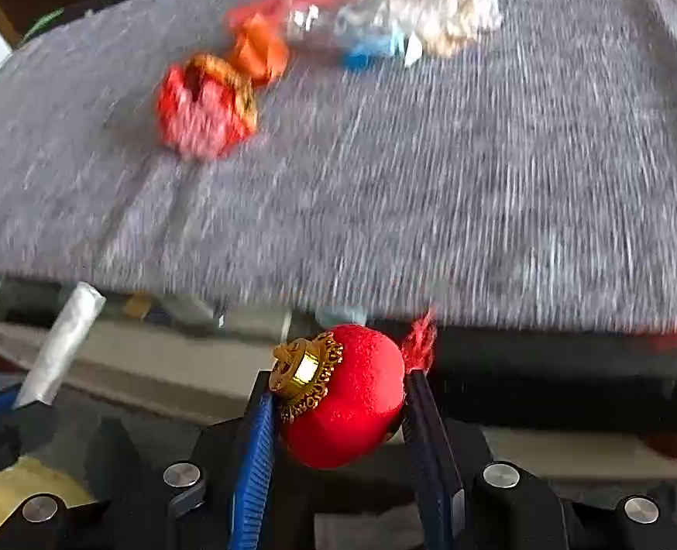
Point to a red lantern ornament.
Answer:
(345, 397)

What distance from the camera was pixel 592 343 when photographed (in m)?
0.15

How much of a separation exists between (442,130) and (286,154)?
0.08 m

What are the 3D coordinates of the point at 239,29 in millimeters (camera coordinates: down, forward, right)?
(-157, 272, -63)

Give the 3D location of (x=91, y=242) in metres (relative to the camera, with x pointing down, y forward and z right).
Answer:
(-0.018, 0.242, -0.139)

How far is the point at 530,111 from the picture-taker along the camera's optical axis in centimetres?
21.3

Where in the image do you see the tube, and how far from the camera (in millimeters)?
(67, 335), 167 millimeters

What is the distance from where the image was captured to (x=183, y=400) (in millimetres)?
463

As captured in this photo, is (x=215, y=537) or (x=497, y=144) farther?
(x=497, y=144)

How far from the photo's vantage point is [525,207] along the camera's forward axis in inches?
7.26

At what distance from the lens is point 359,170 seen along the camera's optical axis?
0.22 meters

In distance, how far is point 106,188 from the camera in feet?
0.88

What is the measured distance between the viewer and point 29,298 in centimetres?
24.2

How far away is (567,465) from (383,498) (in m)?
0.20

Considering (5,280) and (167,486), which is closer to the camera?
(167,486)

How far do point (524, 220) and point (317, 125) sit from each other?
0.12m

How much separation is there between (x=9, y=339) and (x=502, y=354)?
55.0cm

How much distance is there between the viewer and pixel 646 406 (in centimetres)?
28.4

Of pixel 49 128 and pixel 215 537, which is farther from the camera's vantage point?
pixel 49 128
